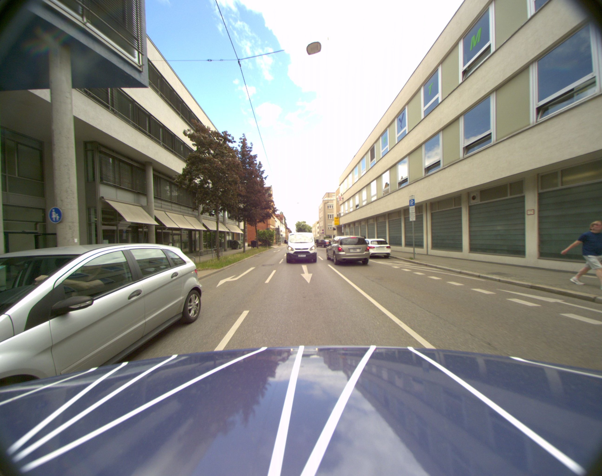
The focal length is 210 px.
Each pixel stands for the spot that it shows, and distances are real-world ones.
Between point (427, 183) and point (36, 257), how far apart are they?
22.4 m

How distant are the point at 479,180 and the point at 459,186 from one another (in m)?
1.25

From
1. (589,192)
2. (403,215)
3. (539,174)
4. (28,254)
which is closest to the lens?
(589,192)

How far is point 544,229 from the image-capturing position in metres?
8.33

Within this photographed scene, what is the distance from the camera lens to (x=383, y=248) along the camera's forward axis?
48.9 ft

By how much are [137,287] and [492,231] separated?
1418cm

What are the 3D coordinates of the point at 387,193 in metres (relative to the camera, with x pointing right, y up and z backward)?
(8.41, 4.61, -20.70)

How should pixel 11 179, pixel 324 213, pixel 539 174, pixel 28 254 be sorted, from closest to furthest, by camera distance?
pixel 539 174 → pixel 11 179 → pixel 28 254 → pixel 324 213

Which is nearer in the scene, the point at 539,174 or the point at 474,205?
the point at 539,174

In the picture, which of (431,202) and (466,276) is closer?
(466,276)

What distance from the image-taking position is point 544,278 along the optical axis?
719 cm

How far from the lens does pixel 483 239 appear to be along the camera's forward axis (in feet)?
36.8

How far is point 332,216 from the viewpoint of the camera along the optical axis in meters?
56.7

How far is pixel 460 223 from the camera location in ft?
41.3

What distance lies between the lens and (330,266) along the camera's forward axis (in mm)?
12701

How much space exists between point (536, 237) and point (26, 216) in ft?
79.1

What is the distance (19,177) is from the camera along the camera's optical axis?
10104 millimetres

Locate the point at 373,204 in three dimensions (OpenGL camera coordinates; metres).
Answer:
(8.16, 4.12, -24.25)

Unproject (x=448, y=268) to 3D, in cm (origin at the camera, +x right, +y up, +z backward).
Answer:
(692, -132, -1002)

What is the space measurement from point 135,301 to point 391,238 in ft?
73.0

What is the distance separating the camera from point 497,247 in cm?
1035

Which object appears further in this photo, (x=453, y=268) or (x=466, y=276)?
(x=453, y=268)

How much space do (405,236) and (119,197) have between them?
21.3 meters
